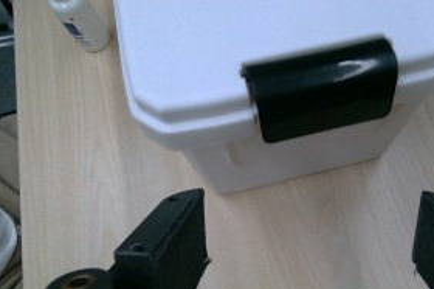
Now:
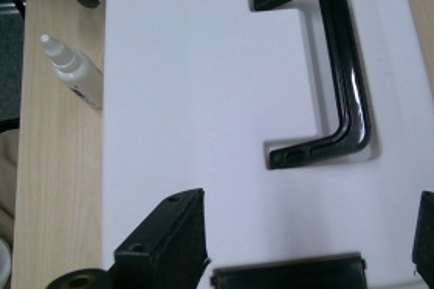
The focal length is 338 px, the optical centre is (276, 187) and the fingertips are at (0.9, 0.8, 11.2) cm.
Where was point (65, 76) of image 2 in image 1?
[59, 7]
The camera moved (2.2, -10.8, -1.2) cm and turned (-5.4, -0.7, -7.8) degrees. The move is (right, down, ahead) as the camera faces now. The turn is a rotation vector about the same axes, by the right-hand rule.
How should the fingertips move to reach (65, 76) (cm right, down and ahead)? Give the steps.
Same point in image 1: (59, 7)
Lens distortion: small
Without the rotation = (59, 7) rotated by (5.4, 0.7, 7.8) degrees = (82, -64)
Disparity in y = -64 - 76 = -140 px
Pixels from centre = -64 - 187 = -251 px
Depth = (focal length · move down - pixels from centre · move ahead) / disparity = (338 · (-10.8) - (-251) · (-1.2)) / (-140) = (-3650.4 - 301.2) / (-140) = -3951.6 / (-140) = 28.2 cm
Right of the camera ≈ -17.8 cm
Down from the camera ≈ -9.3 cm
Offset = (right, down, depth) - fingertips = (-17.8, -9.3, 28.2) - (0.9, 0.8, 11.2) = (-18.7, -10.1, 17.0) cm
Between the fingers? no
